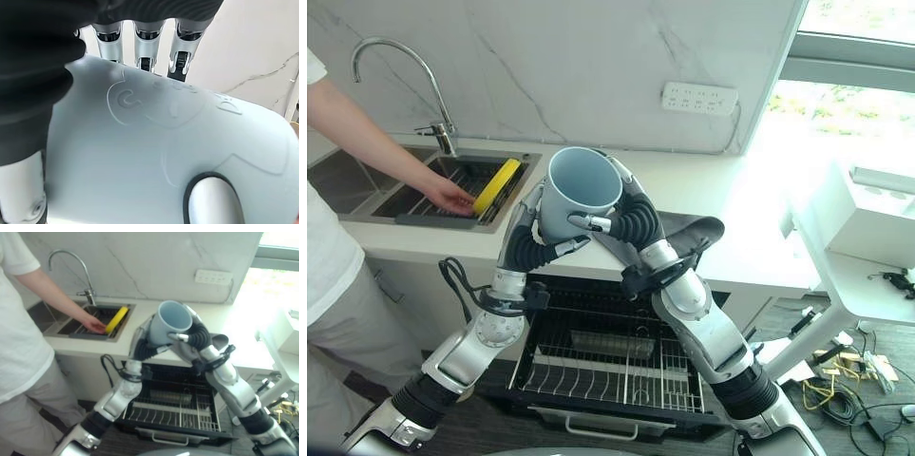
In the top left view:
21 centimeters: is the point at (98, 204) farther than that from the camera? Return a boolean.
False
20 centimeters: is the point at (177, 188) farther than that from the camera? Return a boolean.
False
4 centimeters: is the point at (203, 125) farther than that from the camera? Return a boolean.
True
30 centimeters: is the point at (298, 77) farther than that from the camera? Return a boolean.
True
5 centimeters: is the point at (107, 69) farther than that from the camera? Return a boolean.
True
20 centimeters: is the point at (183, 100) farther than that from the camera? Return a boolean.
False
